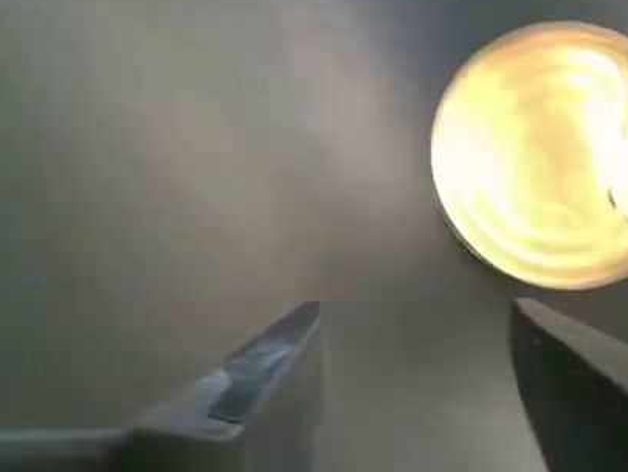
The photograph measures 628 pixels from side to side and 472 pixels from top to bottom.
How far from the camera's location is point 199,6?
0.739 ft

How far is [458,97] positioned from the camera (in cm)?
16.6

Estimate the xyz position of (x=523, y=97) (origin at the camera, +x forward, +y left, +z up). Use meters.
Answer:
(0.163, -0.071, 0.047)

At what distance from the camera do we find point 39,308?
0.778 feet

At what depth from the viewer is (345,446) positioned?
20.3 centimetres

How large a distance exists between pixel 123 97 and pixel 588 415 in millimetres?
222

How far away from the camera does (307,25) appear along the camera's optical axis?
0.700ft

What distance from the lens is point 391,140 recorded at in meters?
0.203

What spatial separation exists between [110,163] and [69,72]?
4.7cm

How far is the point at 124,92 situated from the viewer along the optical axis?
9.12 inches

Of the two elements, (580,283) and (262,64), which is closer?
(580,283)

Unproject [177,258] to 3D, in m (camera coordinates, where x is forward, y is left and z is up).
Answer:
(0.223, 0.057, -0.010)

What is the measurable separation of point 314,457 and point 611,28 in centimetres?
20.9

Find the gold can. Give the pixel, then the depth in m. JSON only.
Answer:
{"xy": [565, 151], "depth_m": 0.160}

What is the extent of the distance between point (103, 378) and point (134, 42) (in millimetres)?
147

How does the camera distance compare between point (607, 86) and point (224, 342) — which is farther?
point (224, 342)

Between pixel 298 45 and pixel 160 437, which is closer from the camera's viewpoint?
pixel 160 437

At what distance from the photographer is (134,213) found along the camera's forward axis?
0.749 ft
